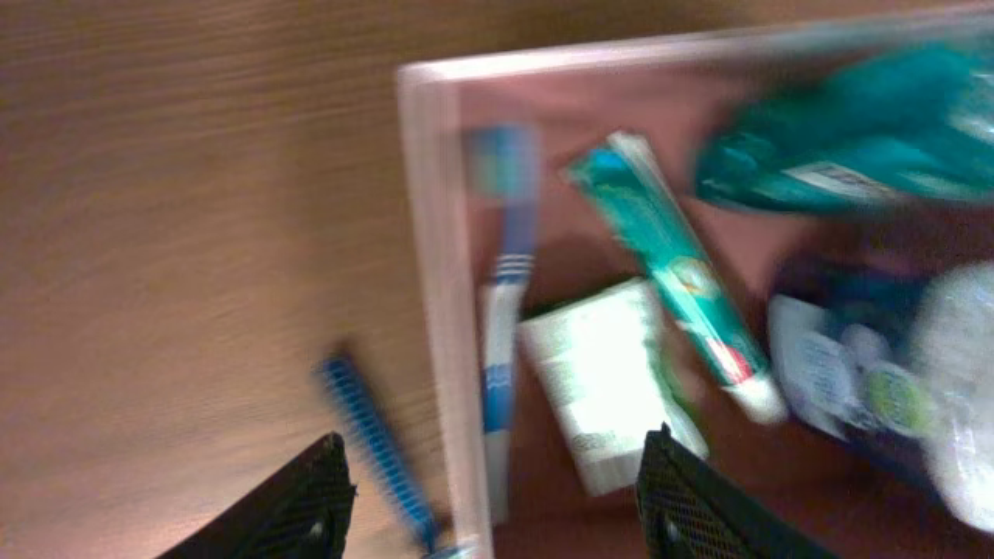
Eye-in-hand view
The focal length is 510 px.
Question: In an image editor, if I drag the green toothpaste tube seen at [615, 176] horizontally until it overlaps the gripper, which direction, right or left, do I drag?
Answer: left

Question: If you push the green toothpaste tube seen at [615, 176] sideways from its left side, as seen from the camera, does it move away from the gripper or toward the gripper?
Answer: away from the gripper

